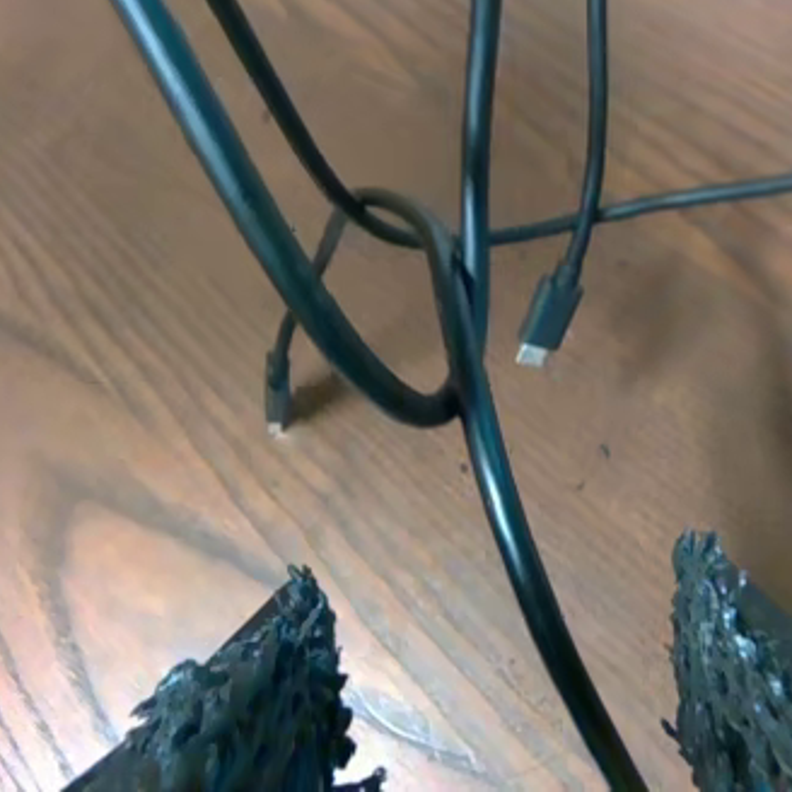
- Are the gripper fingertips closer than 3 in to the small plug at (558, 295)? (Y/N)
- N
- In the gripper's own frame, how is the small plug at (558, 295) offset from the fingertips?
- right: 1.1 in, then down: 1.2 in, then forward: 7.9 in
